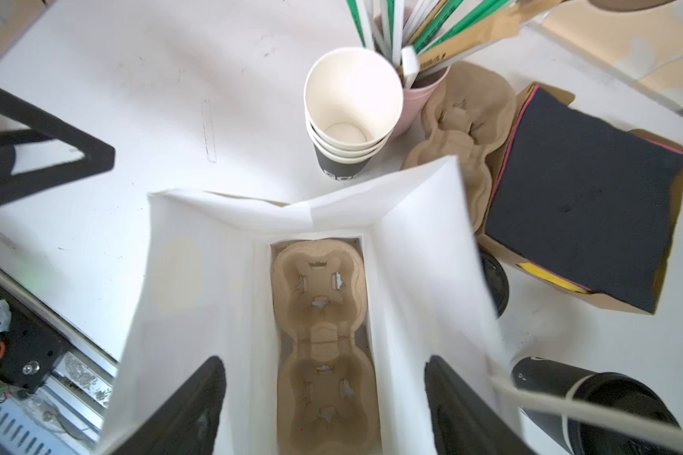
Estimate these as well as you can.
Q1. If this photo were printed as a transparency, would the cardboard box at (598, 299) appear on the right or left when viewed face-up?
A1. Right.

Q2. If this image is rotated 90 degrees counterclockwise, would the black paper cup at (593, 444) end up below or above the gripper?
A2. Above.

